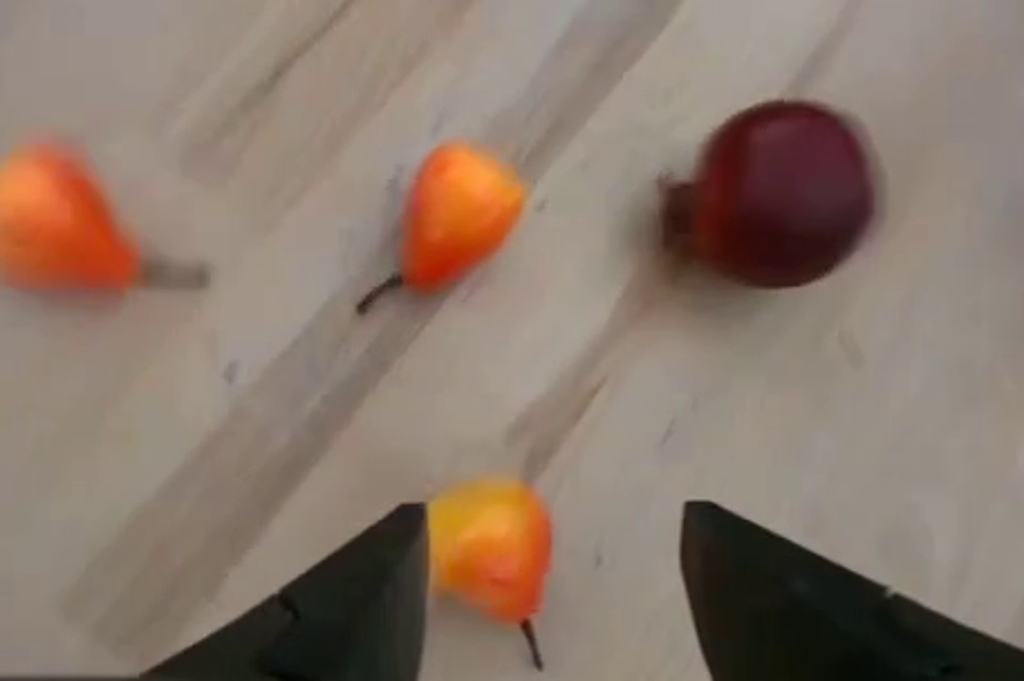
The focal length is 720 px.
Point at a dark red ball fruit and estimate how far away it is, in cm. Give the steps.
Location: (771, 213)
Edge pixels: (732, 277), (817, 106)
Span in the image = √((817 - 732)² + (277 - 106)²) = 191 px
True span ≈ 4.6 cm
Distance = focal length · true span / span in the image = 720 · 4.6 / 191 = 17.3 cm
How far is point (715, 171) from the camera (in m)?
0.177
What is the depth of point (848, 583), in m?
0.076
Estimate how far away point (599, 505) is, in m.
0.192
